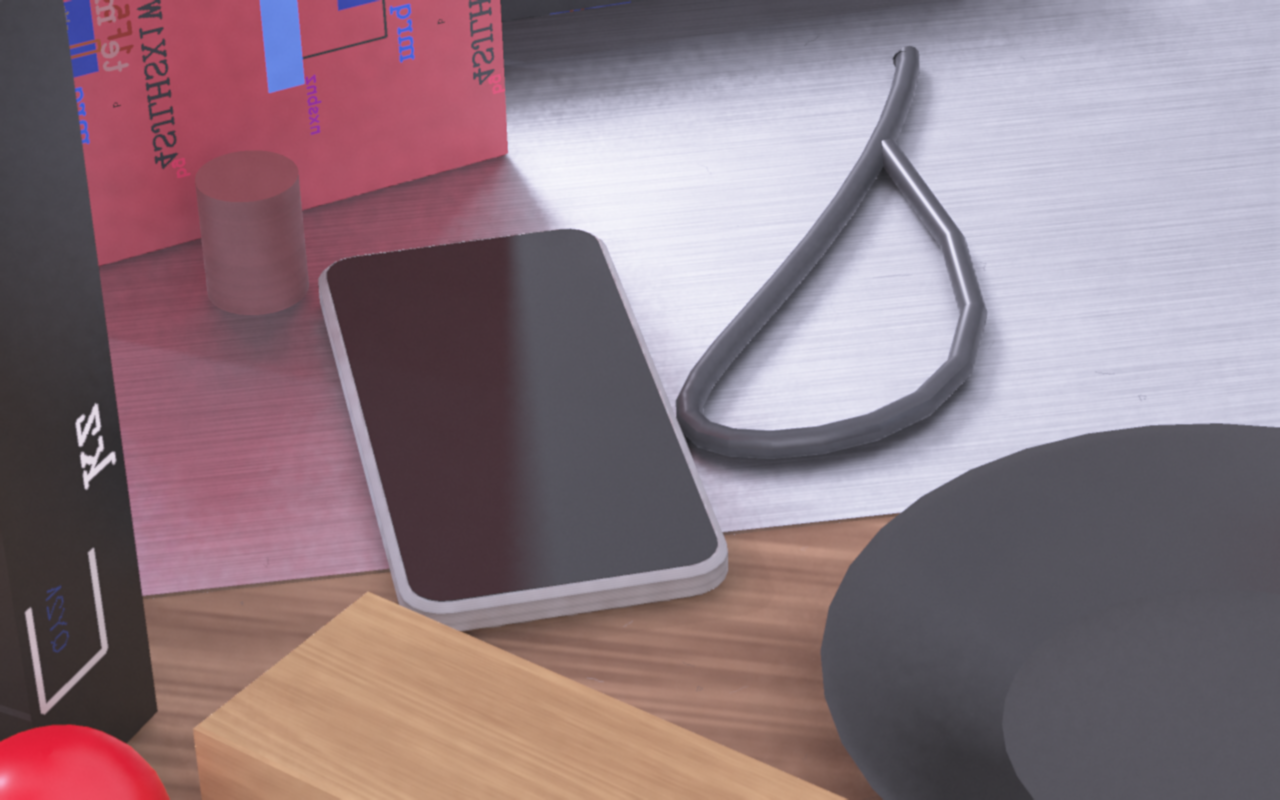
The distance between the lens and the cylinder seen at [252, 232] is 82 centimetres.
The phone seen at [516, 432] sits 78 centimetres from the camera.
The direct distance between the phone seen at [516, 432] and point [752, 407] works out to 6 centimetres.
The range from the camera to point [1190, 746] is 69 centimetres.
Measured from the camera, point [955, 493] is 73 centimetres away.
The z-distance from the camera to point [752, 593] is 74 centimetres.
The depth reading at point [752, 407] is 80 centimetres.
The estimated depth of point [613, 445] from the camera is 77 centimetres.
